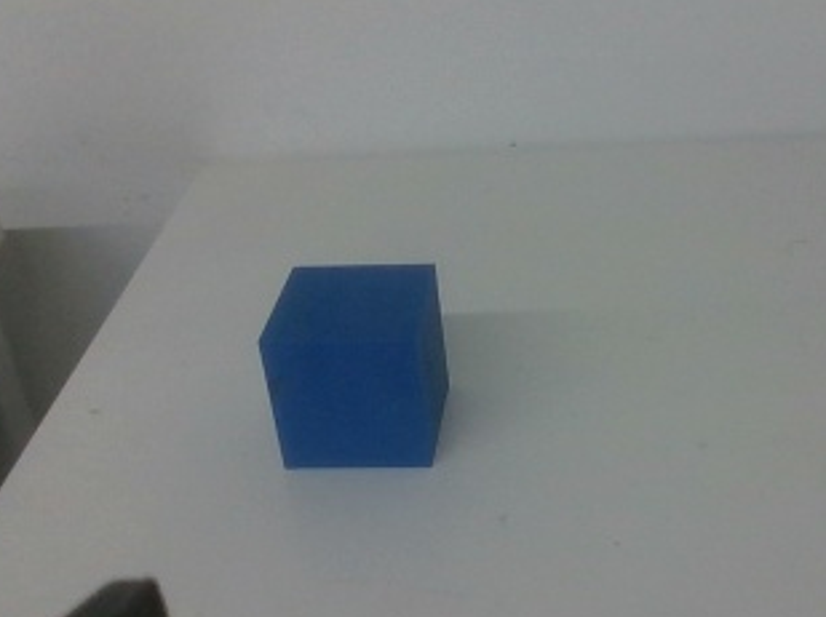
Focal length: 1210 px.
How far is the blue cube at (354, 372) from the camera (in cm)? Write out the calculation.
Physical span ≈ 6.5 cm
Edge pixels: (352, 268), (356, 466)
Span in the image = √((356 - 352)² + (466 - 268)²) = 198 px
Distance = focal length × physical span / span in the image = 1210 × 6.5 / 198 = 39.7 cm
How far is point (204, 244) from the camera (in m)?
0.56
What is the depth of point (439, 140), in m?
0.63
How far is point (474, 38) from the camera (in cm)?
60.4
